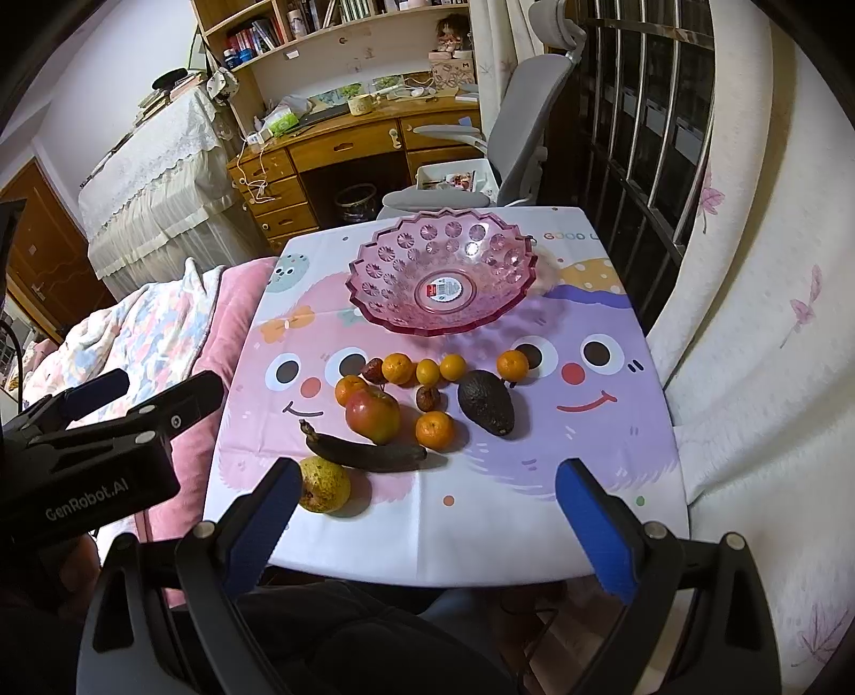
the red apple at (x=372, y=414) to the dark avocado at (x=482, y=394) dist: 12.3 centimetres
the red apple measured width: 6.7 centimetres
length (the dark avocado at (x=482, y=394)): 8.3 centimetres
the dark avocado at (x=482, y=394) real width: 5.5 centimetres
